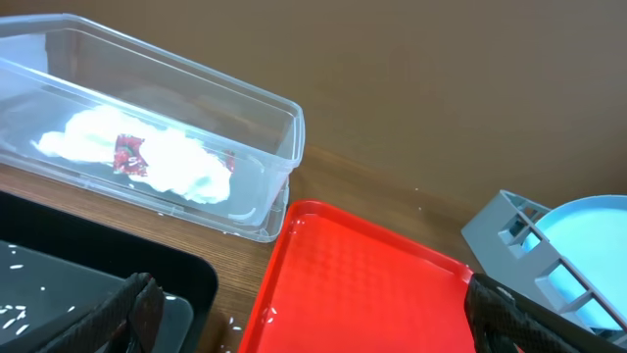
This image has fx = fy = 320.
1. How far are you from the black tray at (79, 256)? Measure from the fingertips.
~23.8 cm
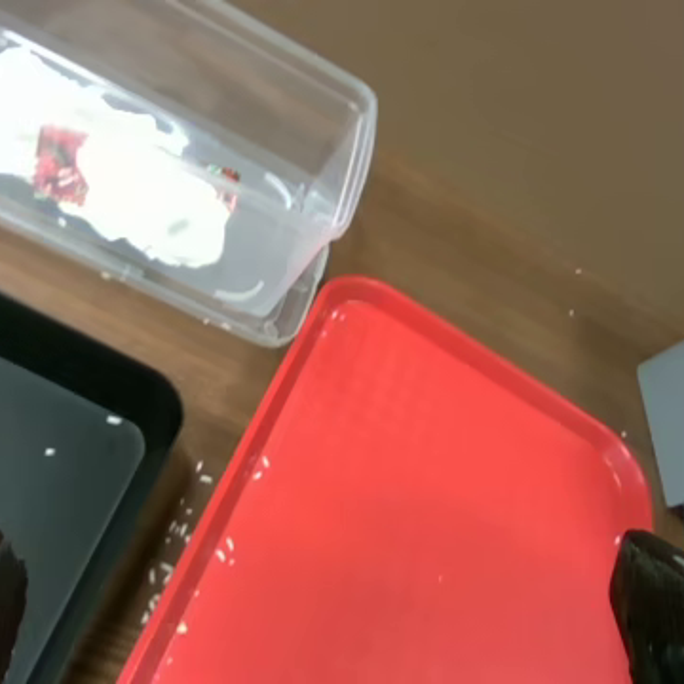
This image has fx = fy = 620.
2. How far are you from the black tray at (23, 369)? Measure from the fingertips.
~27.5 cm
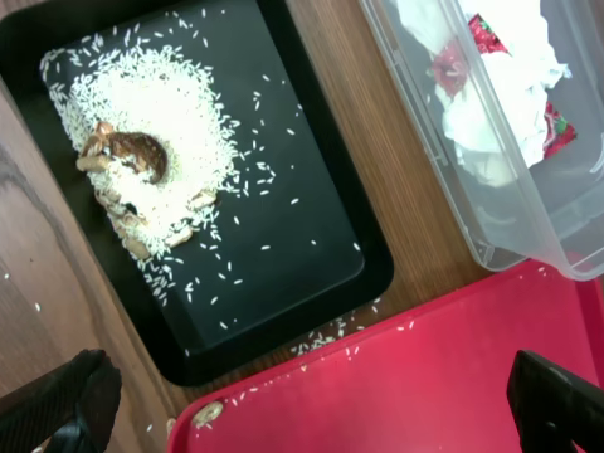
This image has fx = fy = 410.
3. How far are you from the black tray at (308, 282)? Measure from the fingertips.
~24.5 cm
